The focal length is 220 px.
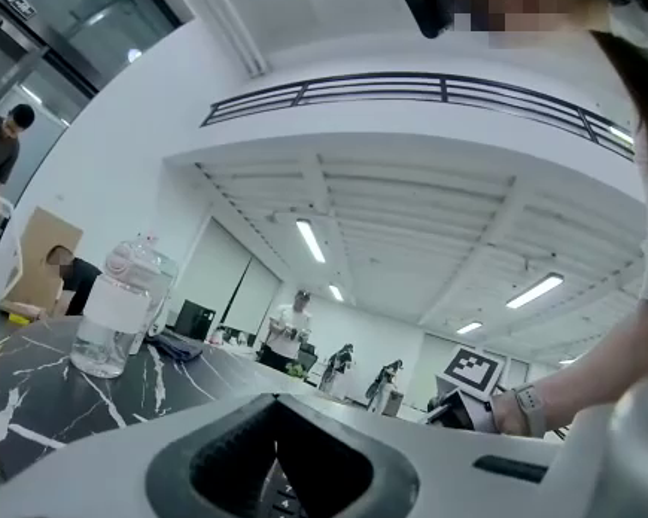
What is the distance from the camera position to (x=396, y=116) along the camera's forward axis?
161.5 cm

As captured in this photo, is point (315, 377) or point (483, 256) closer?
point (483, 256)

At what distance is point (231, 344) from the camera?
186.08 inches

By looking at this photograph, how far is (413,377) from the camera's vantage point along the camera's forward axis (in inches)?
201.28

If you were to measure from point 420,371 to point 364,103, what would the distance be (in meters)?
5.65

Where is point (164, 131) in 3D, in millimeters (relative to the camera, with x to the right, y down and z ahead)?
(-1969, -1758, 2310)

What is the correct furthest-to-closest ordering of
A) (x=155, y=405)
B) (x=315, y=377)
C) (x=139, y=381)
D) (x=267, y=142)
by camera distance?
(x=315, y=377), (x=267, y=142), (x=139, y=381), (x=155, y=405)

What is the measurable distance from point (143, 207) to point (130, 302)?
297.0 cm

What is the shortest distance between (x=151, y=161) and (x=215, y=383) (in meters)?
3.10

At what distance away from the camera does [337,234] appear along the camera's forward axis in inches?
138.85

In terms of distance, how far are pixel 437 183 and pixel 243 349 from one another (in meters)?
5.20

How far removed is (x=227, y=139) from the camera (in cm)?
209.2

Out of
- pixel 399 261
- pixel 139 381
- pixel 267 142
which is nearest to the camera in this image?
pixel 139 381

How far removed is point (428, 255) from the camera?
10.688 ft

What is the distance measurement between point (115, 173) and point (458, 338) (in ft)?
24.28

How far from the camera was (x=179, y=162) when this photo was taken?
2516 mm

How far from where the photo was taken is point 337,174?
2.48 m

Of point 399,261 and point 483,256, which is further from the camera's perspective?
point 399,261

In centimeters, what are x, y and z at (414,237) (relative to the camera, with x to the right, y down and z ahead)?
(121.5, -29.8, 303.4)

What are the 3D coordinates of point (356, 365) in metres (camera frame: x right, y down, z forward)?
(0.885, 2.599, 5.259)

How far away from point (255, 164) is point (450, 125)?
83.77 inches

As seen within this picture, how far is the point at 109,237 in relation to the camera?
1.89 metres

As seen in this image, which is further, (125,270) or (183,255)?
(183,255)
